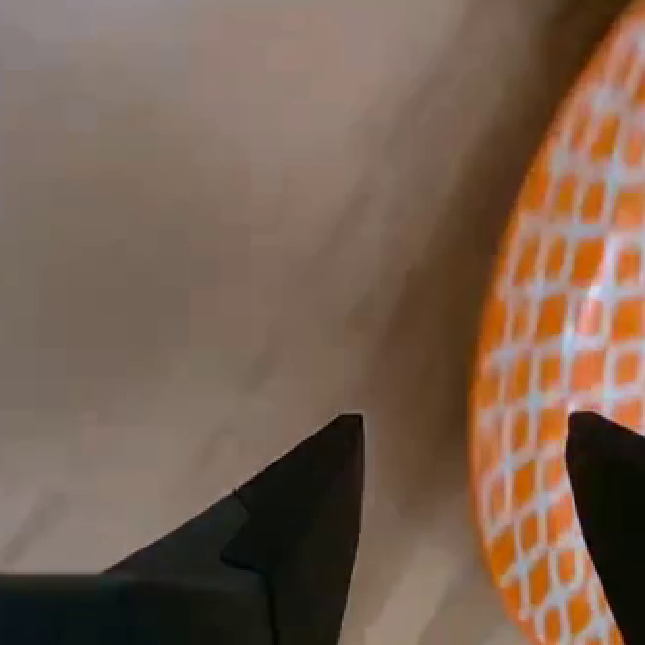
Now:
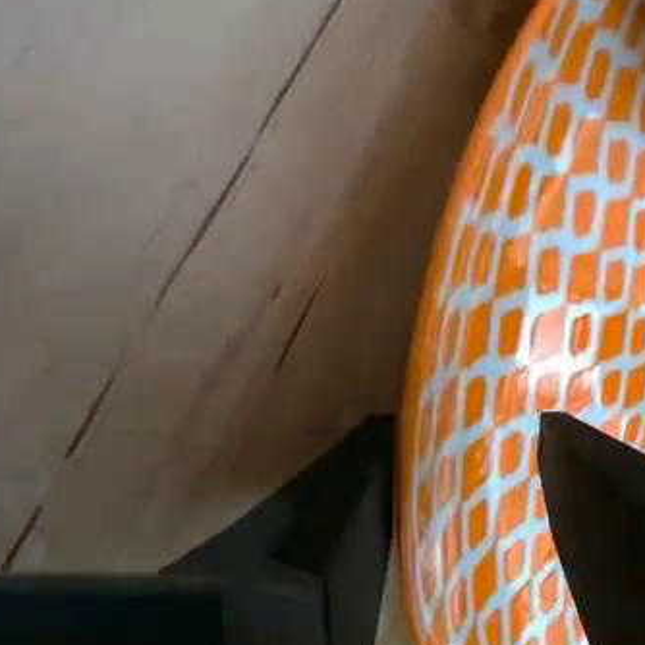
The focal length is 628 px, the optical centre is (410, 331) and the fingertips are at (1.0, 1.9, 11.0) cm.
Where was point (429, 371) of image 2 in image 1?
[499, 342]
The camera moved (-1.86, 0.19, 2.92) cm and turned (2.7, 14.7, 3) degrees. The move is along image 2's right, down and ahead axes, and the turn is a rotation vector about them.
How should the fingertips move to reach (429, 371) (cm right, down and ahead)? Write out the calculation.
In image 1: (499, 342)
Lens distortion: small
Corrected for the turn = (499, 342) rotated by (-2.7, -14.7, -3) degrees = (338, 371)
Parallax in x = 338 - 429 = -91 px
Pixels from centre = 338 - 410 = -72 px
Depth = (focal length × move right - pixels from centre × move ahead) / parallax = (628 × (-1.86) - (-72) × 2.92) / (-91) = (-1168.08 - (-210.24)) / (-91) = -957.84 / (-91) = 10.5 cm
Right of the camera = (x - centre x) × depth / focal length = (429 - 410) × 10.5 / 628 = 0.3 cm
Down from the camera = (y - centre y) × depth / focal length = (371 - 331) × 10.5 / 628 = 0.7 cm
Offset = (right, down, depth) - fingertips = (0.3, 0.7, 10.5) - (1.0, 1.9, 11.0) = (-0.7, -1.2, -0.5) cm
Would closing now pinch that exact spot? maybe
